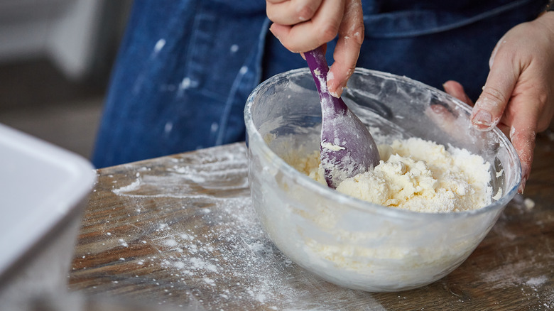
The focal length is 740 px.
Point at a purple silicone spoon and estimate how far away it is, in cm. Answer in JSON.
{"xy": [339, 131], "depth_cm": 67.1}
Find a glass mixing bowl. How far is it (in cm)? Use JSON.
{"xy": [353, 220], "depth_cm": 57.2}
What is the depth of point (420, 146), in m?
0.73
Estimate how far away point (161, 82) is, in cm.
90.5
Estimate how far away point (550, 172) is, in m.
0.84
